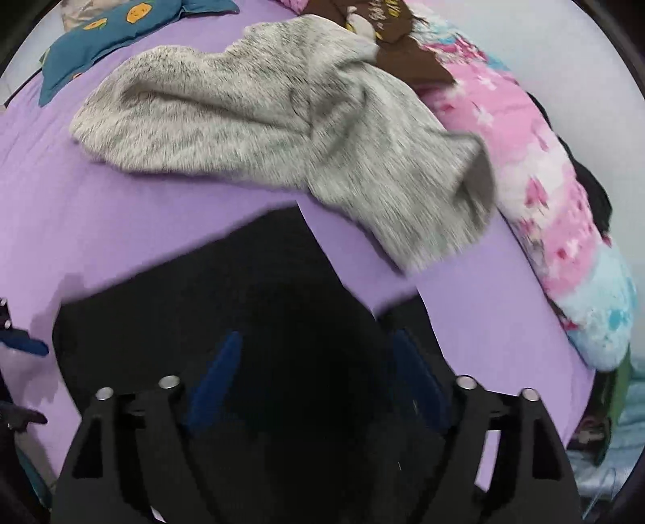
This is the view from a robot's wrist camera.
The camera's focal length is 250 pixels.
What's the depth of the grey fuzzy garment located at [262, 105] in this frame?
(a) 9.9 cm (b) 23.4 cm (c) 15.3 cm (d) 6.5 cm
b
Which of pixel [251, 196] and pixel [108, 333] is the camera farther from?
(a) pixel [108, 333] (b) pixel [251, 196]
b
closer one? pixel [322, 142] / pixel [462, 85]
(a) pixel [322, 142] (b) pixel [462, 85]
a
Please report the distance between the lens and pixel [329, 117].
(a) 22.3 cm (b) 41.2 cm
a
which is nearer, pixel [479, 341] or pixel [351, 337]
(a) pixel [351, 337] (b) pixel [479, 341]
a
